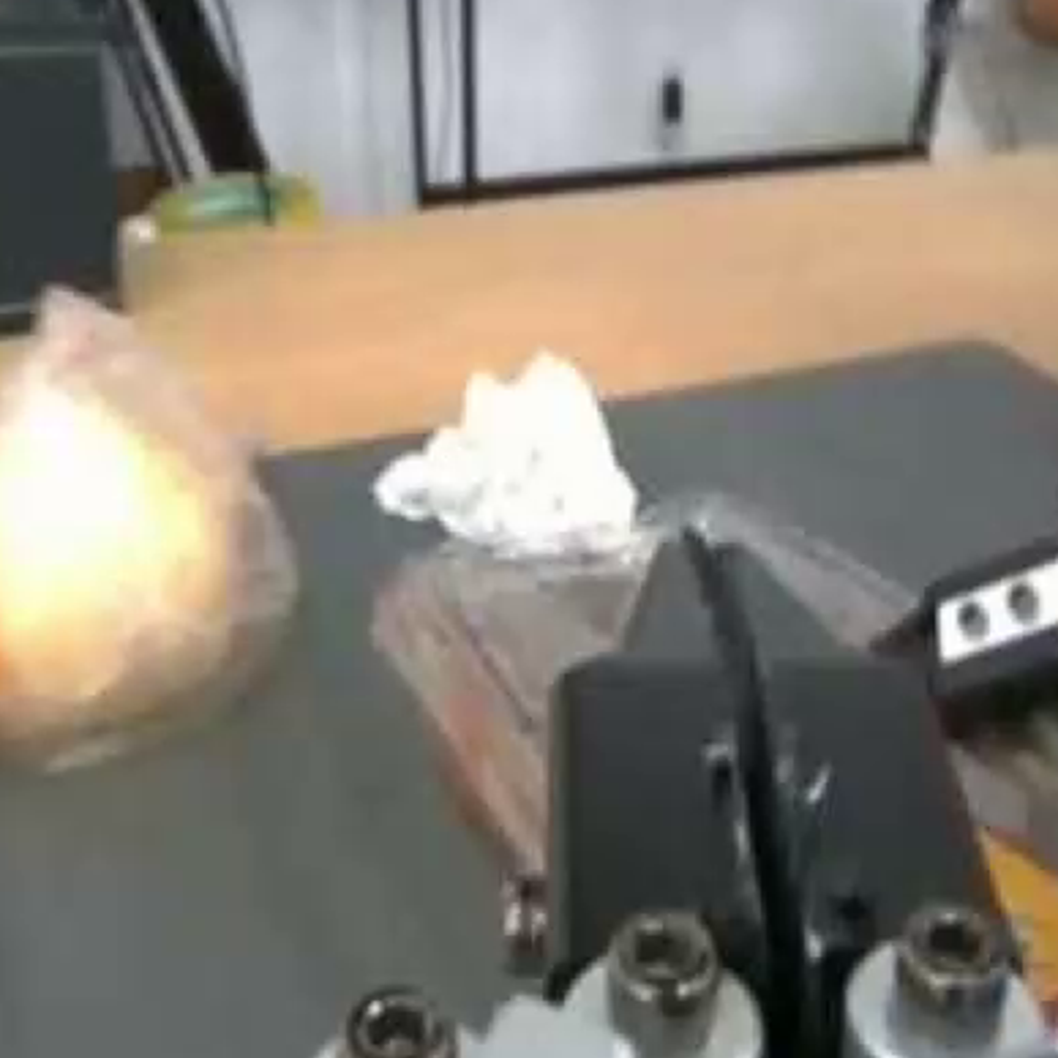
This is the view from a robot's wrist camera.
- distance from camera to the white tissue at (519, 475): 0.39 m.
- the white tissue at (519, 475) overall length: 0.07 m.
